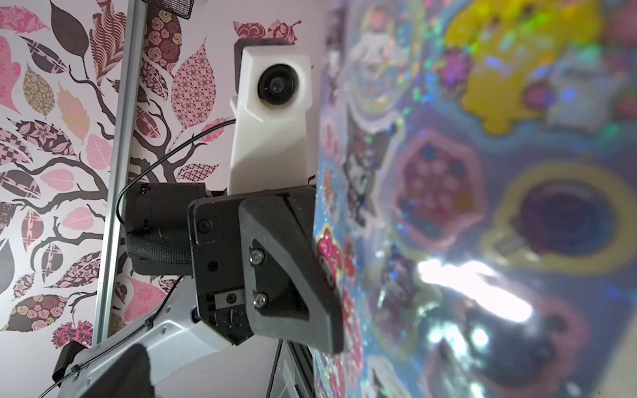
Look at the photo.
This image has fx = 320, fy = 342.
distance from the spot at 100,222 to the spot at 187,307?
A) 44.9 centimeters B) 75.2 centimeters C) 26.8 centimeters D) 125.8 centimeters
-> A
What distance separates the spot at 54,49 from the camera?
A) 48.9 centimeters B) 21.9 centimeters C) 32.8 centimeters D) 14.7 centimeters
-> A
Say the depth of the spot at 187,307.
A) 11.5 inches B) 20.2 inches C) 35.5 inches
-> A
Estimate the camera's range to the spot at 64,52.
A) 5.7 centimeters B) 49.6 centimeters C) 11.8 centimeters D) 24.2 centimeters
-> B
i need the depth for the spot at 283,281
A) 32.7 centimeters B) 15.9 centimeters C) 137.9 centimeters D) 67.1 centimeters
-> B
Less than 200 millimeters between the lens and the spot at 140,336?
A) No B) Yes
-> A
